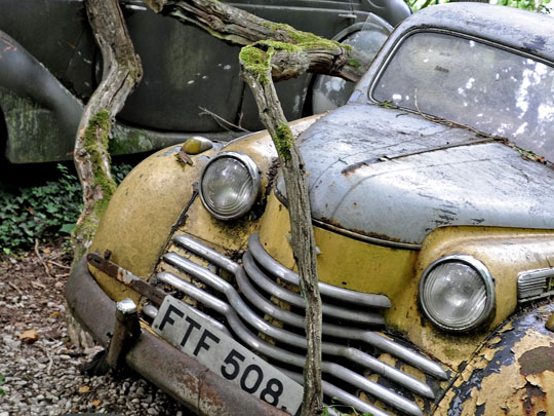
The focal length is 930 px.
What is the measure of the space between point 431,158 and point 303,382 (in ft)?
3.48

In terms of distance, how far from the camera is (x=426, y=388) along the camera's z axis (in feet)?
10.6

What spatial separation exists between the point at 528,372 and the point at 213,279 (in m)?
1.22

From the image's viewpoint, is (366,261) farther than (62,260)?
No

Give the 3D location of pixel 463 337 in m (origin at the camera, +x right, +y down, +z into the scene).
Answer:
(0.65, 0.45, 3.30)

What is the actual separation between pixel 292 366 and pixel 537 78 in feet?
6.07

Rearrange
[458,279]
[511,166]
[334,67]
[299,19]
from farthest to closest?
1. [299,19]
2. [334,67]
3. [511,166]
4. [458,279]

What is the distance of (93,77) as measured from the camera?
20.2 feet

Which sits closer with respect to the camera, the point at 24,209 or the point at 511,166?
the point at 511,166

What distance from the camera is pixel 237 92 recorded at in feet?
22.0

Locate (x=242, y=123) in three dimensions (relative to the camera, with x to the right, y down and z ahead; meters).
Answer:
(-0.25, -0.62, 6.80)

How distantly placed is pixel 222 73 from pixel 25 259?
6.31 ft

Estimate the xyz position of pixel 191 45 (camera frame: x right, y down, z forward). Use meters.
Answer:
(-0.59, -1.12, 6.37)

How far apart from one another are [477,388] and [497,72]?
1756 millimetres

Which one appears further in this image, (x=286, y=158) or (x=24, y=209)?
(x=24, y=209)

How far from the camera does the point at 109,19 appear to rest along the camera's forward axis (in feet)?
19.2

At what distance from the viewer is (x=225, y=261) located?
3.69m

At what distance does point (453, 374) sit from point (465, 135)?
128cm

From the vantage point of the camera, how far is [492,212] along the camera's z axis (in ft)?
11.5

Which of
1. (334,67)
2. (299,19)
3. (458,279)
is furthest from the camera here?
(299,19)

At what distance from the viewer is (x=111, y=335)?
374 centimetres

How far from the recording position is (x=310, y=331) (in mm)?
3089

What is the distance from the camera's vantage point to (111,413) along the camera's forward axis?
379cm
